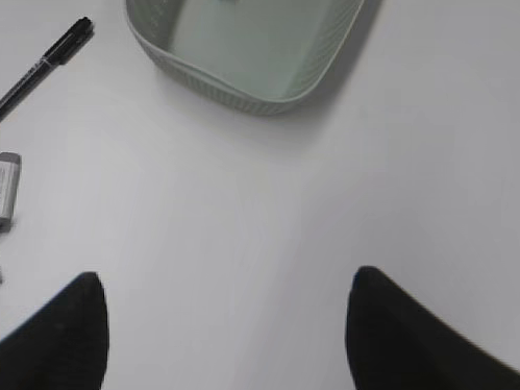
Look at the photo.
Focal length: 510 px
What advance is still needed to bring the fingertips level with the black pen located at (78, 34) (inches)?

around 13.4 inches

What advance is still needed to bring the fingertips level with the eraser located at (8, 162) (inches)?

around 11.3 inches

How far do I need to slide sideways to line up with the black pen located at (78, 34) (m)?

0.118 meters to the left

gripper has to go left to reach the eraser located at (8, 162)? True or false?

true

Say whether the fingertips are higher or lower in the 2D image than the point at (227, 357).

higher

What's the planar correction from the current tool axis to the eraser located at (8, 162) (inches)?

6.7 inches to the left, 2.6 inches down

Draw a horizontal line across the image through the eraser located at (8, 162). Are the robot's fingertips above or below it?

below

